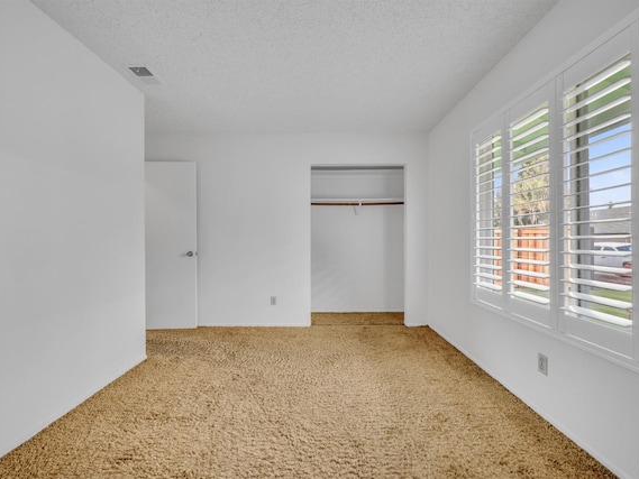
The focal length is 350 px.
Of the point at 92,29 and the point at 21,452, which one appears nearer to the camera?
the point at 21,452

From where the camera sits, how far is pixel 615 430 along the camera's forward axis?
5.04 ft

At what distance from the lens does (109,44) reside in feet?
7.61

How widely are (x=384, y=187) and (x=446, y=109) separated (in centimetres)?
163

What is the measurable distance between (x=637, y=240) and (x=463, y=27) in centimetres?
155

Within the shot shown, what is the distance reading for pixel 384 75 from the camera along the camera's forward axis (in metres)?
2.75

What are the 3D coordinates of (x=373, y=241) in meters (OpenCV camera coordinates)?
(0.77, 0.03, 4.99)

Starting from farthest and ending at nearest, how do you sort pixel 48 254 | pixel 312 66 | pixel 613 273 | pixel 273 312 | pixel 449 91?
pixel 273 312 > pixel 449 91 > pixel 312 66 > pixel 48 254 > pixel 613 273

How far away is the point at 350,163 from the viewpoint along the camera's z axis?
4292 mm

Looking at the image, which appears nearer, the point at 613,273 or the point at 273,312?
the point at 613,273

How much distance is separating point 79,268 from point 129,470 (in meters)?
1.28

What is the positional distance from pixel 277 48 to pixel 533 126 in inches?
68.1

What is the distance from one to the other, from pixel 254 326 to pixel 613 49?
3.90 metres

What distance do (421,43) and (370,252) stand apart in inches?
121

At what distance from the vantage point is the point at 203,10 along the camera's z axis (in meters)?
1.97

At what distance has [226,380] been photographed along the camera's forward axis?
104 inches

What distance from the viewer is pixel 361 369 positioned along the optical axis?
9.36ft

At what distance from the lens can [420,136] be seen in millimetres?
4283

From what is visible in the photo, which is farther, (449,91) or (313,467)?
(449,91)

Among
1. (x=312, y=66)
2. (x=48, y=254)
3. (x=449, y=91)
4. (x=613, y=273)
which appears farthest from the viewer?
(x=449, y=91)

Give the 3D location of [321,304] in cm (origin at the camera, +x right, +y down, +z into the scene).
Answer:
(3, 94, 502)

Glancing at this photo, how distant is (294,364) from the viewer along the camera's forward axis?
3.00 metres

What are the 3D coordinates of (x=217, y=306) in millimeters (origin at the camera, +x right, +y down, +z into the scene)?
(-1245, 822, 4244)
